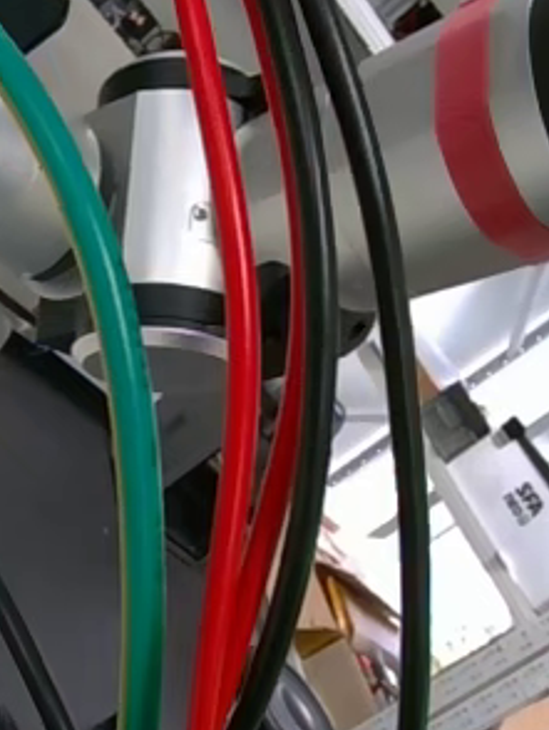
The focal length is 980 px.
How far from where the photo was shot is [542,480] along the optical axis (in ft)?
7.845

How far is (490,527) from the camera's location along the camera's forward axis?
7.827 feet

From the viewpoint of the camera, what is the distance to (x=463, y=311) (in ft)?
10.106

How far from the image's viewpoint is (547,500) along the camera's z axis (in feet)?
7.763

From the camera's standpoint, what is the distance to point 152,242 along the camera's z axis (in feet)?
1.342

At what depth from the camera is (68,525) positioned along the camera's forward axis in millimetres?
2353

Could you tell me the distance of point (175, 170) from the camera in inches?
16.34

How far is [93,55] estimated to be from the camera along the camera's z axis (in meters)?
1.814

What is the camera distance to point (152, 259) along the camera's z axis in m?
0.408
